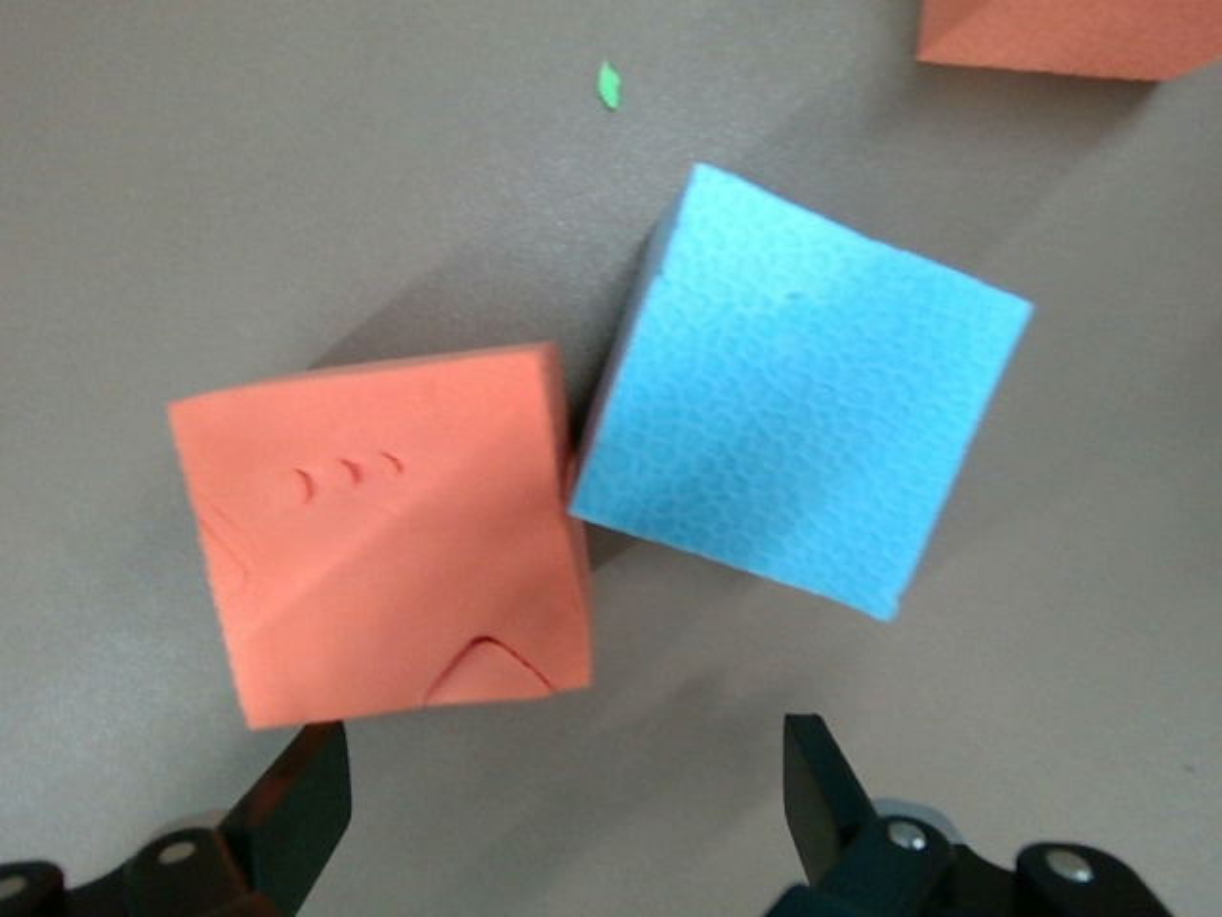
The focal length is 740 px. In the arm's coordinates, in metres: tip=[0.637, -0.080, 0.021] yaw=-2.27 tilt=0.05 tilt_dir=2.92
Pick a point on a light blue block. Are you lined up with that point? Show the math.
Light blue block: at (804, 373)
Going straight down, the gripper lands at: (570, 673)
Error right in the image ≈ 0.042 m
Error up in the image ≈ 0.079 m
Image right, in the arm's axes = (cos(yaw), sin(yaw)) = (cos(-2.27), sin(-2.27)) = (-0.644, -0.765)
Image up, in the arm's axes = (-sin(yaw), cos(yaw)) = (0.765, -0.644)
Move = error right * image right + error up * image up = 0.042 * (-0.644, -0.765) + 0.079 * (0.765, -0.644) = (0.033, -0.083) m
New position = tip + move = (0.637, -0.080) + (0.033, -0.083) = (0.670, -0.163) m
Length of the move = sqrt(0.033^2 + (-0.083)^2) = 0.089 m
Lined up (within 0.02 m)? 0.089 >= 0.02, so no
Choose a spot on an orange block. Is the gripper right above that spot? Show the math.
Orange block: at (396, 562)
Going straight down, the gripper lands at: (570, 673)
Error right in the image ≈ -0.028 m
Error up in the image ≈ 0.049 m
Image right, in the arm's axes = (cos(yaw), sin(yaw)) = (cos(-2.27), sin(-2.27)) = (-0.644, -0.765)
Image up, in the arm's axes = (-sin(yaw), cos(yaw)) = (0.765, -0.644)
Move = error right * image right + error up * image up = -0.028 * (-0.644, -0.765) + 0.049 * (0.765, -0.644) = (0.056, -0.010) m
New position = tip + move = (0.637, -0.080) + (0.056, -0.010) = (0.693, -0.090) m
Length of the move = sqrt(0.056^2 + (-0.010)^2) = 0.057 m
Lined up (within 0.02 m)? 0.057 >= 0.02, so no
